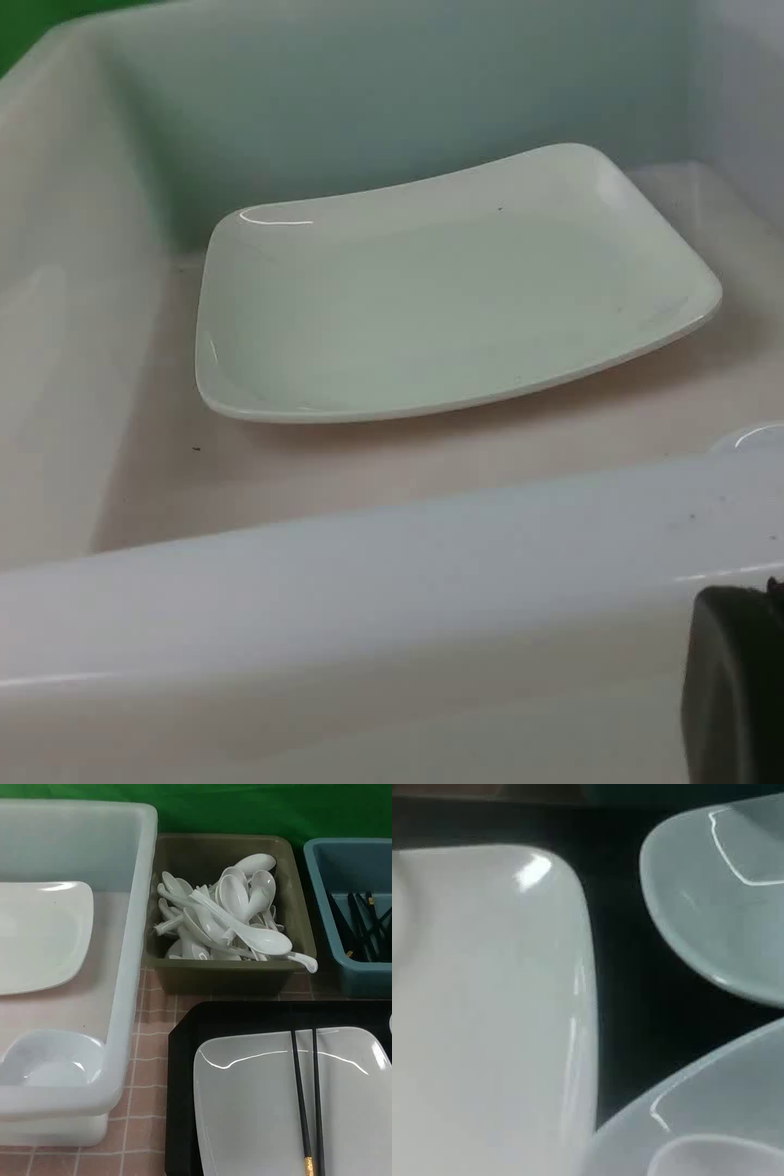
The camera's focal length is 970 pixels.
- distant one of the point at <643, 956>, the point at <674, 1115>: the point at <643, 956>
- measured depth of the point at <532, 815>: 41.6 cm
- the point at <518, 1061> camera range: 30.8 cm
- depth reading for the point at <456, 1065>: 31.0 cm
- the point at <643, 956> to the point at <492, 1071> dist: 7.5 cm
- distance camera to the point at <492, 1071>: 30.6 cm
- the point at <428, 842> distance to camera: 40.4 cm
